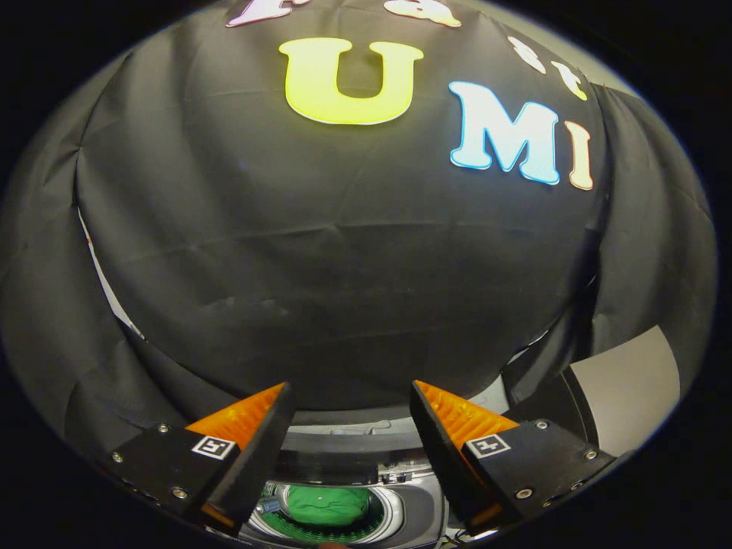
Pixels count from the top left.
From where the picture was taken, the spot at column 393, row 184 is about 53.6 cm away.
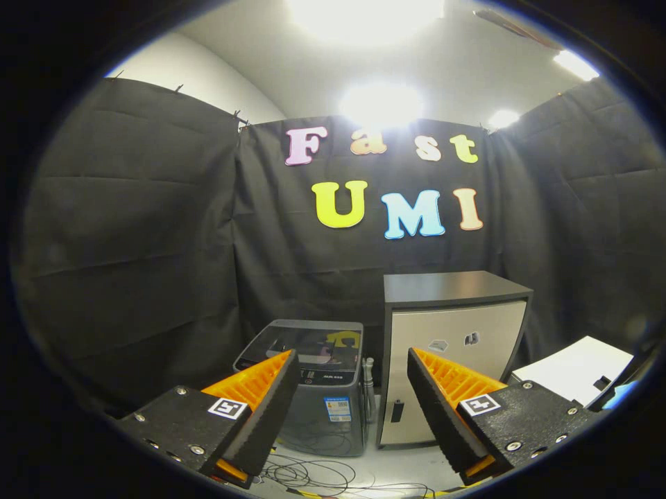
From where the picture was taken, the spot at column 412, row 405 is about 49.7 cm away.
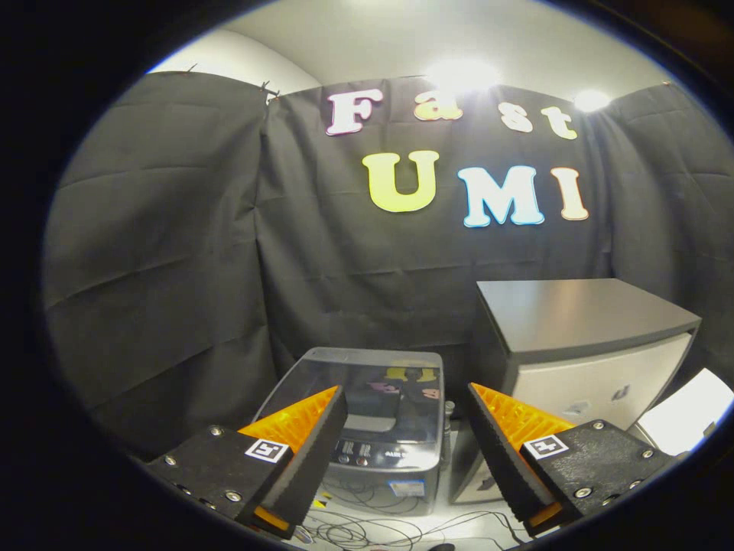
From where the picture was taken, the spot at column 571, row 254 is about 82.7 cm away.
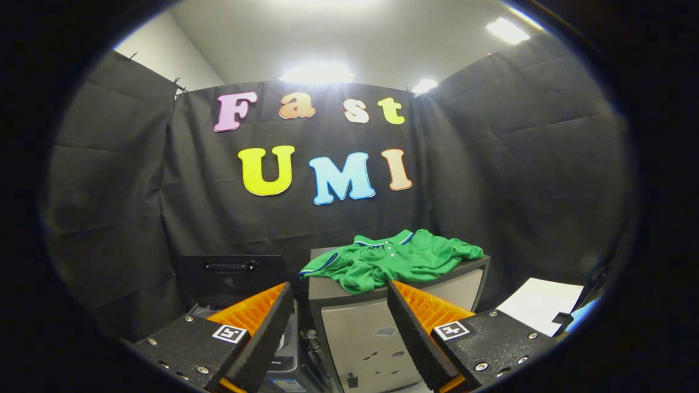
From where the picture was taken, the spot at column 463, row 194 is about 102.9 cm away.
